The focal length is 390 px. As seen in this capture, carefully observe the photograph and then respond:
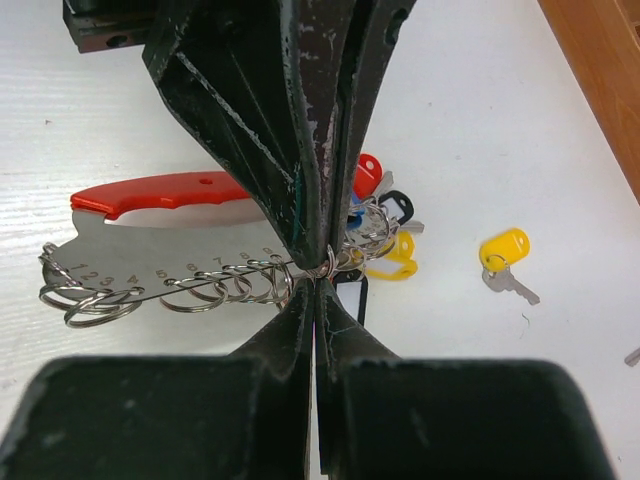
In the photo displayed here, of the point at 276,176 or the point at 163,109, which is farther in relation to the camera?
the point at 163,109

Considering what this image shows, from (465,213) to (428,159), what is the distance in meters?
0.046

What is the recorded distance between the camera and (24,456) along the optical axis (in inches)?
1.13

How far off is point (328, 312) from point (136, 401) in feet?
0.251

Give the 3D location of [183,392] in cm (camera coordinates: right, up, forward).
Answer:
(-1.1, -1.2, 3.2)

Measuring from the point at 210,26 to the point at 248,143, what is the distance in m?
0.032

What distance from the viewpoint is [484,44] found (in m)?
0.308

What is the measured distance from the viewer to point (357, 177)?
23.4 centimetres

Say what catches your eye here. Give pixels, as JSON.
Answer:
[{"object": "keyring", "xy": [322, 266]}]

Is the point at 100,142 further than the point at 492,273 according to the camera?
No

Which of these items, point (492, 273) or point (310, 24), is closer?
point (310, 24)

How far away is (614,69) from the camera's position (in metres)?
0.316

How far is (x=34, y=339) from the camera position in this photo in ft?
0.563

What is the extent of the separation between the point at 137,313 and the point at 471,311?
0.661 feet

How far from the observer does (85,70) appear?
0.199m

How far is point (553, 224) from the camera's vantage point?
30.0 cm

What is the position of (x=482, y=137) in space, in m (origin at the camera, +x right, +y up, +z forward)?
(0.121, 0.077, 0.289)

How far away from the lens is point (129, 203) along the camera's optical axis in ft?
0.506
